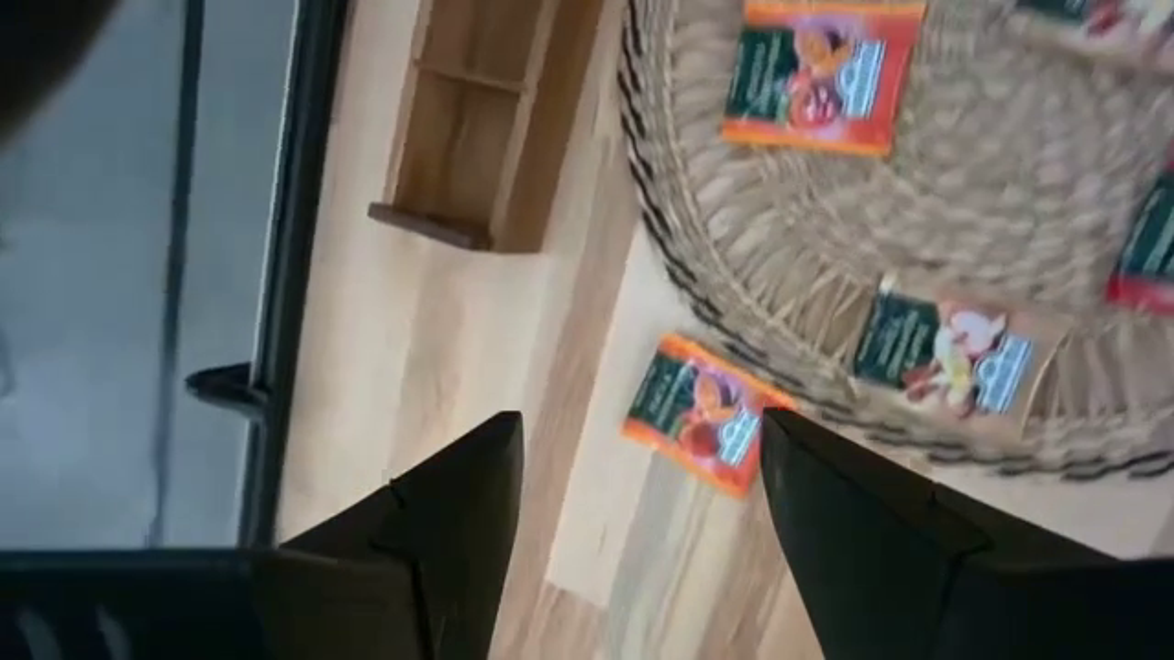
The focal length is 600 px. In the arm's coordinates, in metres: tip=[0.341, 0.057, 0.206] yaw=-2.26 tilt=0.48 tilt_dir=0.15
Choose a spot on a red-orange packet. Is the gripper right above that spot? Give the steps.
Red-orange packet: at (697, 413)
Spot straight below the gripper: (763, 358)
Gap right in the picture ≈ -0.033 m
Gap up in the picture ≈ -0.030 m
Picture right, in the arm's axes = (cos(yaw), sin(yaw)) = (cos(-2.26), sin(-2.26)) = (-0.636, -0.772)
Picture up, in the arm's axes = (-sin(yaw), cos(yaw)) = (0.772, -0.636)
Move = gap right * picture right + gap up * picture up = -0.033 * (-0.636, -0.772) + (-0.030) * (0.772, -0.636) = (-0.002, 0.045) m
New position = tip + move = (0.341, 0.057) + (-0.002, 0.045) = (0.339, 0.102) m
Distance to move = sqrt((-0.002)^2 + 0.045^2) = 0.045 m
Lined up (within 0.02 m)? 0.045 >= 0.02, so no
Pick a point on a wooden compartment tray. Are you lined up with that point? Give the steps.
Wooden compartment tray: at (487, 118)
Spot straight below the gripper: (763, 358)
Gap right in the picture ≈ -0.152 m
Gap up in the picture ≈ 0.136 m
Picture right, in the arm's axes = (cos(yaw), sin(yaw)) = (cos(-2.26), sin(-2.26)) = (-0.636, -0.772)
Picture up, in the arm's axes = (-sin(yaw), cos(yaw)) = (0.772, -0.636)
Move = gap right * picture right + gap up * picture up = -0.152 * (-0.636, -0.772) + 0.136 * (0.772, -0.636) = (0.202, 0.031) m
New position = tip + move = (0.341, 0.057) + (0.202, 0.031) = (0.543, 0.088) m
Distance to move = sqrt(0.202^2 + 0.031^2) = 0.204 m
Lined up (within 0.02 m)? 0.204 >= 0.02, so no
